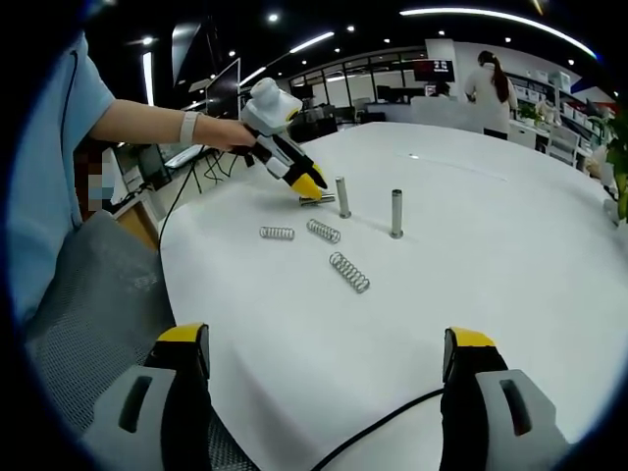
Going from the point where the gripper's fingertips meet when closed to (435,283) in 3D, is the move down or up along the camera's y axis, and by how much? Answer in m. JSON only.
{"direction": "up", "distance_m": 0.020}

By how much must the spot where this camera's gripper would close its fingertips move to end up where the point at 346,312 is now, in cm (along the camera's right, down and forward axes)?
(1.7, 0.2, 5.0)

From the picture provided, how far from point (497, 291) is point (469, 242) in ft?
0.252

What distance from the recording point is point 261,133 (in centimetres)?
26.5

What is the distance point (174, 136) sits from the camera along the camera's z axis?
0.233m

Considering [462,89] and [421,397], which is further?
[462,89]

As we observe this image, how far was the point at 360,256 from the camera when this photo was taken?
8.98 inches

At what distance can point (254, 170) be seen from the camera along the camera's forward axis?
0.628 m

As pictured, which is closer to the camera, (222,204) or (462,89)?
(222,204)

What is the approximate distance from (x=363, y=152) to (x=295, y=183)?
0.333 metres

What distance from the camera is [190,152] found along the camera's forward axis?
52.1cm

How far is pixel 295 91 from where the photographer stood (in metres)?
3.910

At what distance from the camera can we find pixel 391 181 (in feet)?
1.209

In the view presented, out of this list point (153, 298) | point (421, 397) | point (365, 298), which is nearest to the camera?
point (421, 397)

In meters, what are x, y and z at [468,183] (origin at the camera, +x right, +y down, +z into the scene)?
(0.282, -0.110, 0.320)

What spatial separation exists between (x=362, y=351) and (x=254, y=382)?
9.1cm

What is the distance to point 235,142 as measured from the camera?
266 millimetres

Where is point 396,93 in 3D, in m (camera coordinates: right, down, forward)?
(1.809, -3.563, 3.913)

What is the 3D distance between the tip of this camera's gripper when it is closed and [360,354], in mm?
40

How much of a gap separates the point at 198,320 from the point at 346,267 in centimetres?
17.6

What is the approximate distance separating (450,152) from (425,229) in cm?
39.9

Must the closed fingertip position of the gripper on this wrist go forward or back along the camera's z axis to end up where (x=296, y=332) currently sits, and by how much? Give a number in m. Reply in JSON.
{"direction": "forward", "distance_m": 0.042}

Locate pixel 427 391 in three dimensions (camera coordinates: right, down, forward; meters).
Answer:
(0.074, 0.107, 0.104)

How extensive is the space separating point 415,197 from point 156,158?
6.200 metres

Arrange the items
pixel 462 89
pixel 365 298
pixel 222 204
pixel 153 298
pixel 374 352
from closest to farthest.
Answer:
pixel 374 352 < pixel 365 298 < pixel 153 298 < pixel 222 204 < pixel 462 89

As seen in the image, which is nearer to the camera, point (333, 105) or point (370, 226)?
point (370, 226)

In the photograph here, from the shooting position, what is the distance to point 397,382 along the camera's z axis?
0.116 metres
